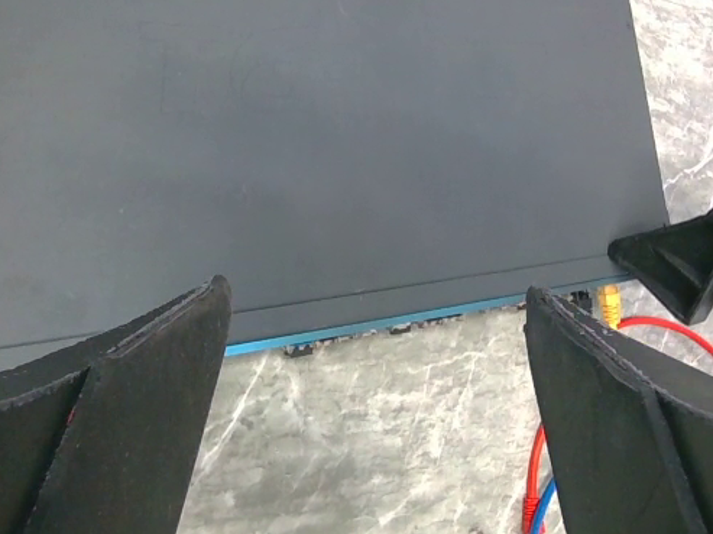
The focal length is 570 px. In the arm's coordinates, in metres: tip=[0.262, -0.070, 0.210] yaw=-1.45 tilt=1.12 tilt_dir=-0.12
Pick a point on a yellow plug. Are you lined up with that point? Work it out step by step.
Yellow plug: at (611, 301)
Going straight down, the gripper lands at: (253, 312)
Offset right in the image ≈ 0.254 m
Offset up in the image ≈ 0.016 m
Image right, in the arm's axes = (cos(yaw), sin(yaw)) = (cos(-1.45), sin(-1.45)) = (0.121, -0.993)
Image up, in the arm's axes = (-sin(yaw), cos(yaw)) = (0.993, 0.121)
Move = offset right * image right + offset up * image up = 0.254 * (0.121, -0.993) + 0.016 * (0.993, 0.121) = (0.047, -0.250) m
New position = tip + move = (0.262, -0.070) + (0.047, -0.250) = (0.309, -0.320) m
Length of the move = sqrt(0.047^2 + (-0.250)^2) = 0.254 m
Lined up (within 0.02 m)? 0.254 >= 0.02, so no
